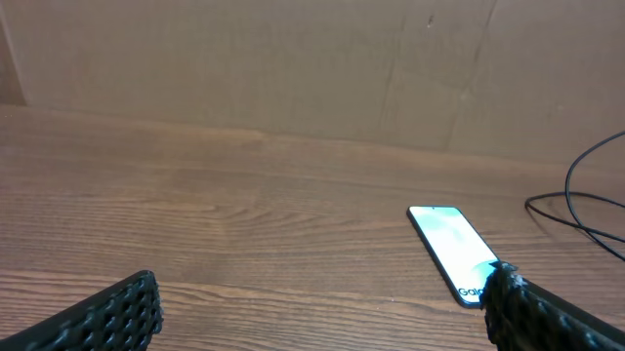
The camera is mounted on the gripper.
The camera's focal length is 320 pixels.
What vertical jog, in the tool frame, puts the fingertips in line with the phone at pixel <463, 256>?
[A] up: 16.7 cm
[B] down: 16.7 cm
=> B
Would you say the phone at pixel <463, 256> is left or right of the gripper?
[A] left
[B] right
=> B
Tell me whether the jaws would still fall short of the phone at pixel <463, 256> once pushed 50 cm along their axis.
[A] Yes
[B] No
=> B
